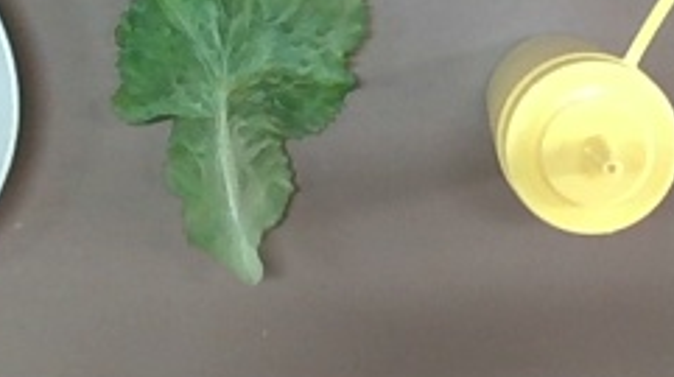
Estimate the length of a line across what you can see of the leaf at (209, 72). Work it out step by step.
Real size ≈ 10.9 cm
Endpoints: (118, 28), (319, 127)
Size in pixels = √((319 − 118)² + (127 − 28)²) = 224 px
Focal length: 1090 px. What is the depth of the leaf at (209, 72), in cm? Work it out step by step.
Depth = focal length × real size ÷ size in pixels = 1090 × 10.9 ÷ 224 = 53.0 cm
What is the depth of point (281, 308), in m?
0.553
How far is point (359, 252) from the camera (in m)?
0.549
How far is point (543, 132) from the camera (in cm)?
36.8
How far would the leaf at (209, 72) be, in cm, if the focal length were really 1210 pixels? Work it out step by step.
Depth = focal length × real size ÷ size in pixels = 1210 × 10.9 ÷ 224 = 58.9 cm
